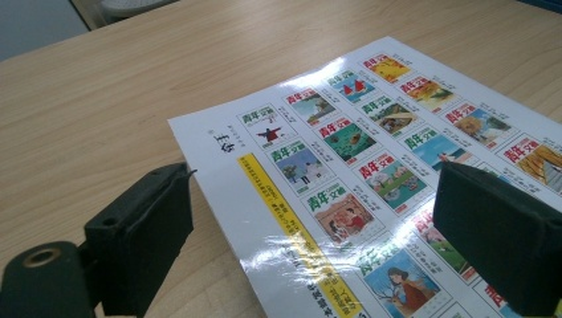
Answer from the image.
<question>Seen from the camera, which is farther off, the spot at (404, 119) or the spot at (276, 65)? Tell me briefly.</question>
<answer>The spot at (276, 65).</answer>
<question>Seen from the camera, which is farther off, the spot at (64, 19) or the spot at (216, 86)? Tell me briefly.</question>
<answer>The spot at (64, 19).</answer>
<question>Seen from the camera, which is farther off, the spot at (503, 273) or the spot at (366, 180)? Tell me briefly.</question>
<answer>The spot at (366, 180).</answer>
<question>Determine the distance from the spot at (503, 273) to the spot at (64, 19). No need to be exact. Tell me briefly.</question>
<answer>approx 1.49 m</answer>
<question>In this picture, how far from the camera is the spot at (188, 28)? No need to be exact. Tell me briefly.</question>
<answer>I'd say 0.32 m.</answer>
<question>how far the spot at (276, 65) from the spot at (188, 28)
No need to be exact. Tell me briefly.</question>
<answer>Just about 0.13 m.</answer>
